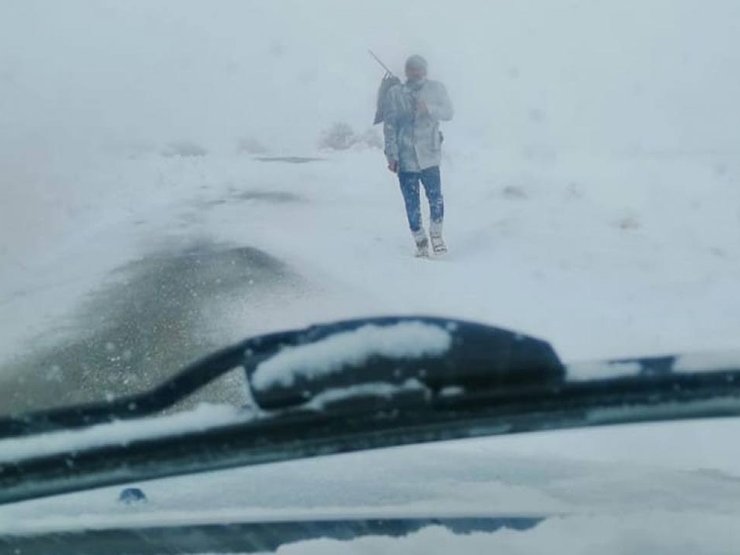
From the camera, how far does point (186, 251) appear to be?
9.29m

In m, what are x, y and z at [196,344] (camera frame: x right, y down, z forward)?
(-1.09, 0.42, 6.07)

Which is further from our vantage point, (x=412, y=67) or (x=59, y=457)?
(x=412, y=67)

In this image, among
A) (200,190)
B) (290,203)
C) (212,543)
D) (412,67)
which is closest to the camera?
(212,543)

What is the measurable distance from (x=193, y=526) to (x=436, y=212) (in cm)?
634

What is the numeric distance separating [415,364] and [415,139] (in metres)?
6.15

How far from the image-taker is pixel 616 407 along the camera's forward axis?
1961mm

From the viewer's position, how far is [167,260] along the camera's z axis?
883cm

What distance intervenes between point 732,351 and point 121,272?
724 cm

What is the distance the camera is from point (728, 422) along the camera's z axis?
112 inches

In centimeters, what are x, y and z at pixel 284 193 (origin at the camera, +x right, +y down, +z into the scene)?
(-118, -115, 1320)

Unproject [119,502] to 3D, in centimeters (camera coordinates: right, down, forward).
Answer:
(-64, 58, 248)

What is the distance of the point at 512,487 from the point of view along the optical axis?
101 inches

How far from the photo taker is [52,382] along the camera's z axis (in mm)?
5470

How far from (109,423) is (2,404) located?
11.0 ft

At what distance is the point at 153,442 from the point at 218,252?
7278 millimetres

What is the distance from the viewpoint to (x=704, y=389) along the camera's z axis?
1.94 m

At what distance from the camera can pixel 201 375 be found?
196cm

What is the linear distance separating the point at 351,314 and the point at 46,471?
4482 millimetres

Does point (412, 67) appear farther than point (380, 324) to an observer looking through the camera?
Yes

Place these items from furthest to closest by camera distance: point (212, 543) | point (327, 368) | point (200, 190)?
point (200, 190)
point (212, 543)
point (327, 368)

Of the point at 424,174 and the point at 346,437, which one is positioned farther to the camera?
the point at 424,174

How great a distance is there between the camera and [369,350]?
73.8 inches
